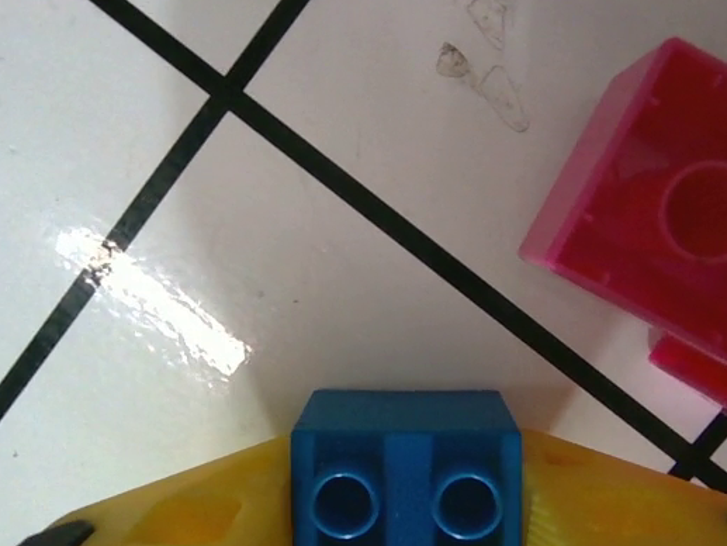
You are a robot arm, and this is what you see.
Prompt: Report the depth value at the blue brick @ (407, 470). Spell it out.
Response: seven centimetres

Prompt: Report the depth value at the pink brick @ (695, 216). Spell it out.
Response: seven centimetres

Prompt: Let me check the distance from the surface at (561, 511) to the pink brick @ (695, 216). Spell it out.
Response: four centimetres

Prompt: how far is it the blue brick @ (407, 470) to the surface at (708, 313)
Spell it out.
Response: four centimetres

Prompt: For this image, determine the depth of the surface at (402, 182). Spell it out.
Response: nine centimetres

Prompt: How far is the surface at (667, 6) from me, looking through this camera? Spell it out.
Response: nine centimetres

